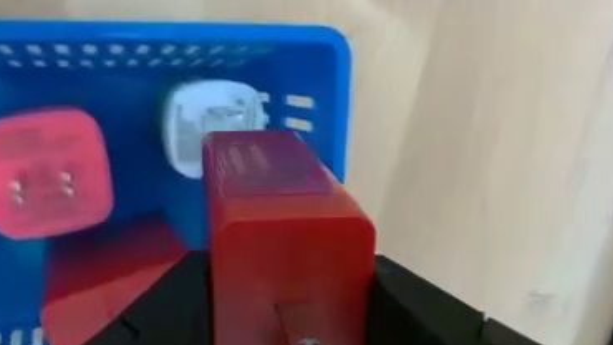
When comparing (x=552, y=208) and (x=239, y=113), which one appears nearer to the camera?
(x=239, y=113)

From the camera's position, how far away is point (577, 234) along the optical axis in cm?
28.1

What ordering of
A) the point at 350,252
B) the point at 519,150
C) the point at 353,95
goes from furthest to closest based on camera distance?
the point at 519,150, the point at 353,95, the point at 350,252

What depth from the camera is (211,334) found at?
8.9 centimetres

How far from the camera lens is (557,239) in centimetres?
27.6

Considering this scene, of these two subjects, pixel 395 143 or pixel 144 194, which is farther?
pixel 395 143

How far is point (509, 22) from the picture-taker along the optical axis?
0.790 feet

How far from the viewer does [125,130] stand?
0.180m

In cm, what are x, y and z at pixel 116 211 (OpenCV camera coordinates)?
(-6.8, 1.4, 18.3)

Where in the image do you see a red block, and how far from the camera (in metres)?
(280,277), 0.089 metres

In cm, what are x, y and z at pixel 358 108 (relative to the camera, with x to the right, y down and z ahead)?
(1.9, -2.5, 21.8)

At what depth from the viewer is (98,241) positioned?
6.54 inches

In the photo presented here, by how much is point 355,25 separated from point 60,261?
13.8 centimetres

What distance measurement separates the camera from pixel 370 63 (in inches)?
8.54

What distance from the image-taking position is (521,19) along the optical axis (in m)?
0.243

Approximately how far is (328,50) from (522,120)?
0.456 ft

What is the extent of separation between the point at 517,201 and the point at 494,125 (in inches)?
1.56
